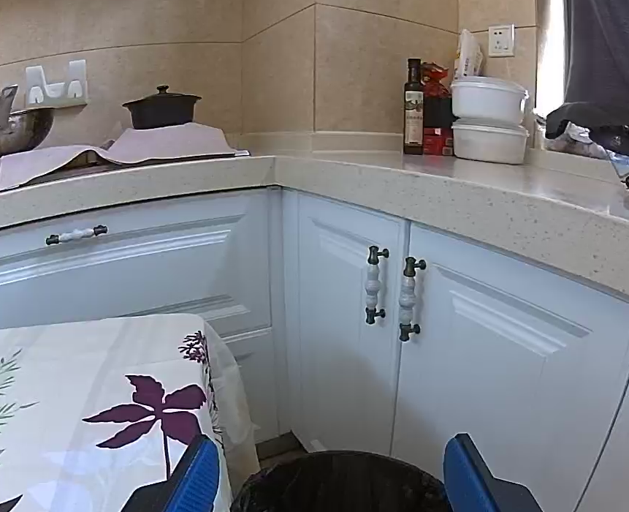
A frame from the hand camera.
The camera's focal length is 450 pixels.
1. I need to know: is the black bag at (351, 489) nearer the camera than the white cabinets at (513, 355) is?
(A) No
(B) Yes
A
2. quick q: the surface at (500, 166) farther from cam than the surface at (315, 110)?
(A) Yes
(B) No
B
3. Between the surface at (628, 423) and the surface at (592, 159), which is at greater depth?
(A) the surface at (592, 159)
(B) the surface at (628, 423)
A
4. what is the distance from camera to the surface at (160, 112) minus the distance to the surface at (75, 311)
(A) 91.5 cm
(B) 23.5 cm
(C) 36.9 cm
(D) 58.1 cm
B
